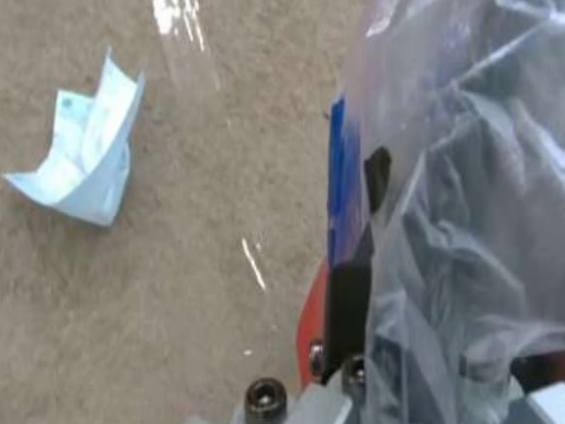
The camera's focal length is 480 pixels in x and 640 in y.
Which is at a greater distance from the camera, the crinkled liner seen at <508, 197> or pixel <84, 44>?
=> Between the crinkled liner seen at <508, 197> and pixel <84, 44>, the more distant from the lens is pixel <84, 44>.
Pixel <218, 397> is how far from the camera? [inches]
=> Pixel <218, 397> has a depth from the camera of 15.4in.
In terms of distance to the camera, which is greater: pixel <189, 52> or pixel <463, 343>?
=> Of pixel <189, 52> and pixel <463, 343>, the one sitting further away is pixel <189, 52>.
camera to pixel <557, 134> distance pls
[inches]
=> Pixel <557, 134> has a depth from the camera of 3.0in.
Camera distance of pixel <514, 407>? [inches]
=> Seen from the camera, pixel <514, 407> lies at a depth of 3.3in.
Quick sanity check: pixel <361, 408> more than 2in out from the camera? (yes/no)
=> yes
